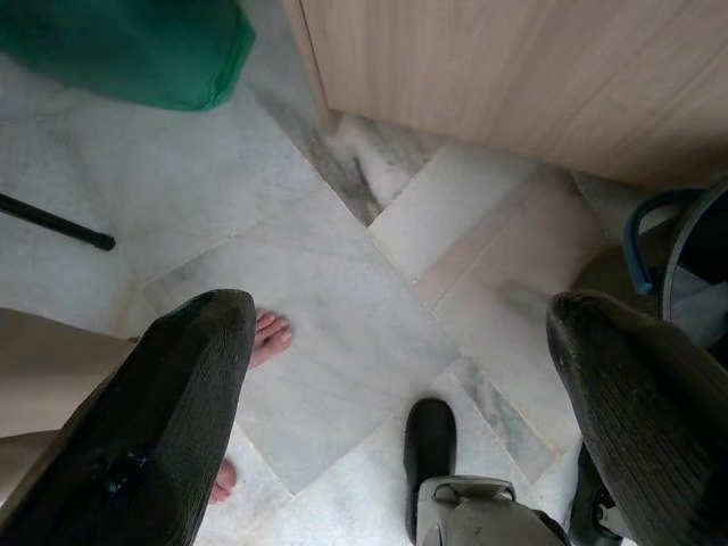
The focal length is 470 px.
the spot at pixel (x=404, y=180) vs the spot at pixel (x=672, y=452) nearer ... the spot at pixel (x=672, y=452)
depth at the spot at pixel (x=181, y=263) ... 0.698m
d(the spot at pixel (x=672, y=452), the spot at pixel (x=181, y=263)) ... 0.717m
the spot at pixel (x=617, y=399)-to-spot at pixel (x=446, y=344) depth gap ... 0.589m
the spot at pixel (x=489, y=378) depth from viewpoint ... 0.654m
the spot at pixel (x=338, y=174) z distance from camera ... 0.703m
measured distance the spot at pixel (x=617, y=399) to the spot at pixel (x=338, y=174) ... 0.657m
